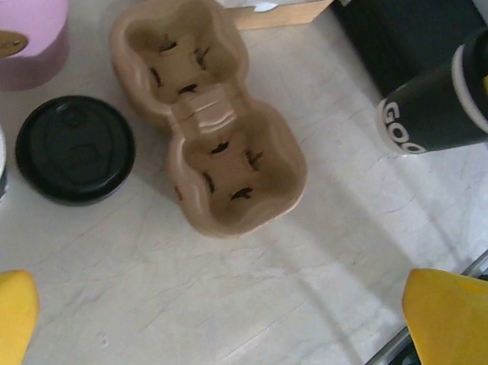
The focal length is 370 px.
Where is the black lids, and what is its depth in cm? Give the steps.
Location: (73, 149)
Edges: (36, 109), (115, 189)
Size in the image = sqrt((115 - 36)^2 + (189 - 109)^2) = 112 px
True size: about 8.5 cm
Distance = focal length * true size / size in the image = 370 * 8.5 / 112 = 28.1 cm
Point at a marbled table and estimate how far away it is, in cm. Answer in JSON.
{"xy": [157, 296], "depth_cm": 33.6}
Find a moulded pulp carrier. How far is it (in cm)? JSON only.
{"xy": [208, 113], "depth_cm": 30.7}
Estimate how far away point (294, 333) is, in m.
0.374
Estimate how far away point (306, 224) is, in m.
0.411
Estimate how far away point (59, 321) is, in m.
0.303
